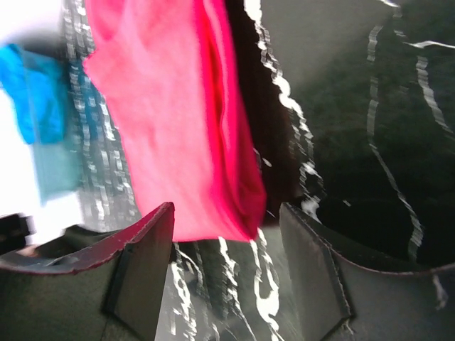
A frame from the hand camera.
lateral correction for the red cloth at (161, 64):
0.044m to the left.
the red cloth at (161, 64) depth from viewpoint:
0.185m.
